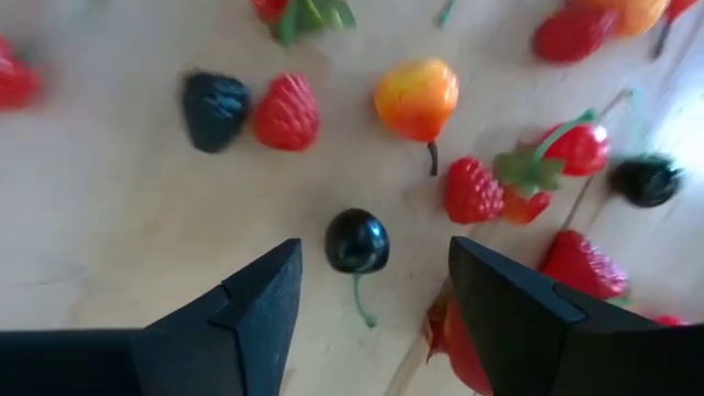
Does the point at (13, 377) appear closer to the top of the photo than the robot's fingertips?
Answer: No.
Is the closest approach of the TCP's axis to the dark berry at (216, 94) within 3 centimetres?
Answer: No.
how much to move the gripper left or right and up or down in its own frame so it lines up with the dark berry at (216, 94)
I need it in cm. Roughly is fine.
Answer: 5 left; 5 up
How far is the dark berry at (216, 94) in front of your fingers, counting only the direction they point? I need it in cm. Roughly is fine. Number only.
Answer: 2
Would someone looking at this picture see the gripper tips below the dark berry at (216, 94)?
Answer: Yes.
